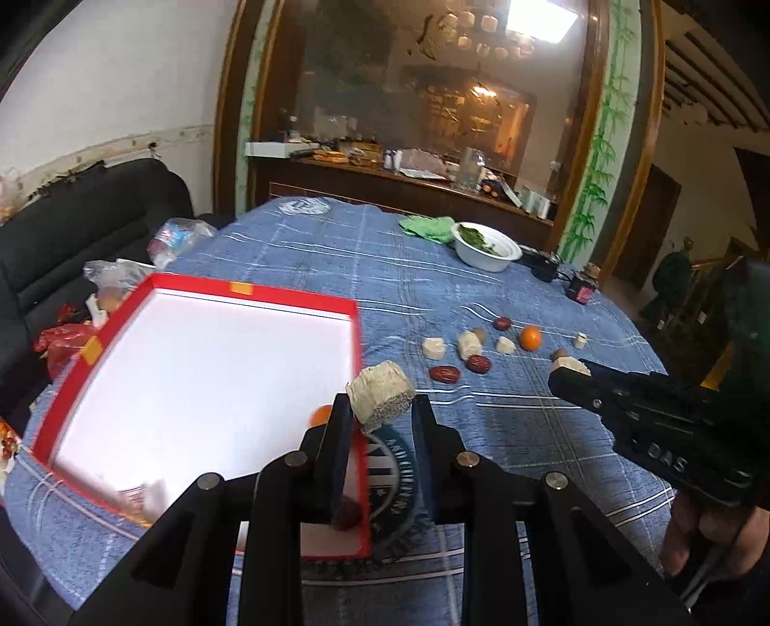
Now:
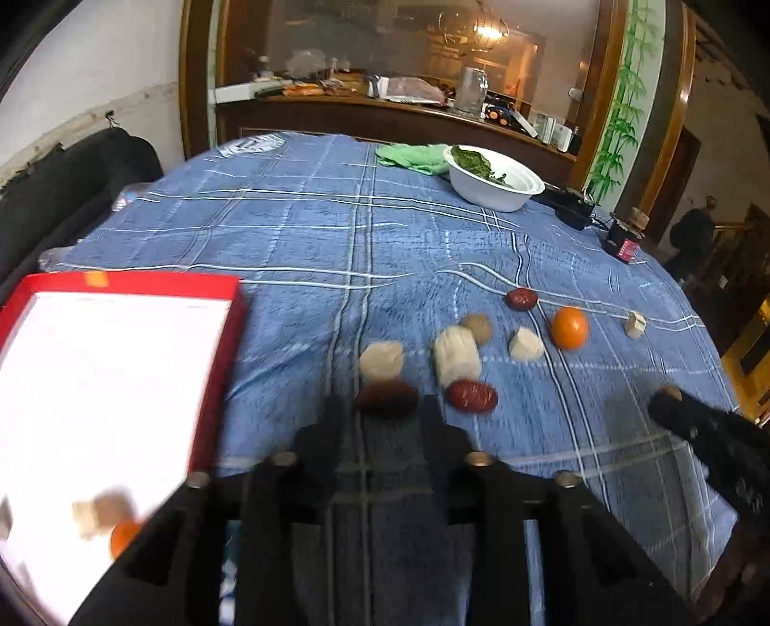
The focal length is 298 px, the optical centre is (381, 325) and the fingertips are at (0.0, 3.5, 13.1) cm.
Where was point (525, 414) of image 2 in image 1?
[506, 376]
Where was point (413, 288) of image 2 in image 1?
[443, 314]
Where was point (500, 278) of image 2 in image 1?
[489, 312]
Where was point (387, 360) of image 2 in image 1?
[436, 345]
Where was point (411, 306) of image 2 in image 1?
[443, 323]
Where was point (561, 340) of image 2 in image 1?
[525, 344]
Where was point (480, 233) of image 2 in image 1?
[477, 286]
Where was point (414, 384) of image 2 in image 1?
[450, 358]
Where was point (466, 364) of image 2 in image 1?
[475, 347]
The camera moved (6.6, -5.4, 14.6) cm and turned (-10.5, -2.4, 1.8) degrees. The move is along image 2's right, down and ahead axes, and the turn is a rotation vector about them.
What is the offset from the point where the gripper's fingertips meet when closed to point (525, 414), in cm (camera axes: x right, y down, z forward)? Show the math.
Match in image 1: (506, 376)
Lens distortion: large, but it has little effect on this depth
Corrected for the turn = (506, 376) rotated by (10.5, 2.4, -1.8) degrees = (520, 317)
Shift in y = 317 - 414 = -97 px
Pixels from centre = 317 - 325 = -8 px
Depth = (focal length * move down - pixels from centre * move ahead) / shift = (298 * (-5.4) - (-8) * 14.6) / (-97) = (-1609.2 - (-116.8)) / (-97) = -1492.4 / (-97) = 15.4 cm
Right of the camera ≈ 8.4 cm
Down from the camera ≈ 5.2 cm
Offset = (right, down, depth) - fingertips = (8.4, 5.2, 15.4) - (0.0, 3.5, 13.1) = (8.4, 1.7, 2.3) cm
Between the fingers? no
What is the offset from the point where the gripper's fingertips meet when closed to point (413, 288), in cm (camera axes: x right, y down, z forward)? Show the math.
Match in image 1: (443, 314)
Lens distortion: small
Corrected for the turn = (443, 314) rotated by (10.5, 2.4, -1.8) degrees = (457, 256)
Shift in x = 457 - 413 = 44 px
Pixels from centre = 457 - 381 = 76 px
Depth = (focal length * move right - pixels from centre * move ahead) / shift = (298 * 6.6 - 76 * 14.6) / 44 = (1966.8 - 1109.6) / 44 = 857.2 / 44 = 19.5 cm
Right of the camera = (x - centre x) * depth / focal length = (413 - 381) * 19.5 / 298 = 2.1 cm
Down from the camera = (y - centre y) * depth / focal length = (288 - 325) * 19.5 / 298 = -2.4 cm
Offset = (right, down, depth) - fingertips = (2.1, -2.4, 19.5) - (0.0, 3.5, 13.1) = (2.1, -5.9, 6.4) cm
Between the fingers? no
